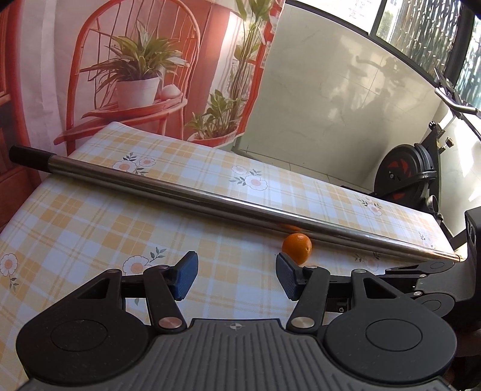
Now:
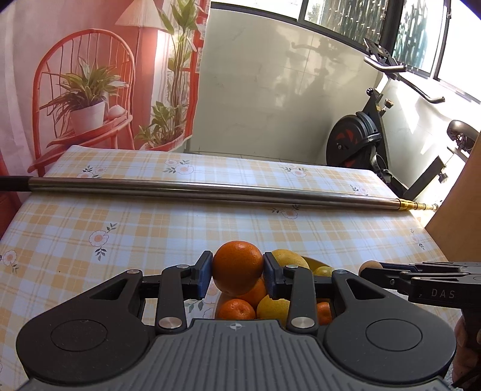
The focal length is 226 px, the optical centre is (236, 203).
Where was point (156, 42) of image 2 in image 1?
[227, 24]
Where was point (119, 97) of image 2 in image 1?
[176, 76]
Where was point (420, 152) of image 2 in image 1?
[468, 199]
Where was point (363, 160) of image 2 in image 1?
[413, 196]
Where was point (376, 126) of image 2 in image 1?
[433, 163]
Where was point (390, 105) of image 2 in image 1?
[451, 144]
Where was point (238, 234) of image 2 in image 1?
hidden
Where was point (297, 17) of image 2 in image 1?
[369, 31]
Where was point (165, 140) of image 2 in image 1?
[216, 133]
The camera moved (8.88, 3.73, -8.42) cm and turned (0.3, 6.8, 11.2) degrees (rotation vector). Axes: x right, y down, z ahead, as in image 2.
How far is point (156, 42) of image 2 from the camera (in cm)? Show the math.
In image 1: (227, 24)
Lens distortion: too large to triangulate
Depth ≈ 66.6 cm
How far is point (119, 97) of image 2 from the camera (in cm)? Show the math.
In image 1: (176, 76)
Lens distortion: too large to triangulate
Depth ≈ 64.6 cm
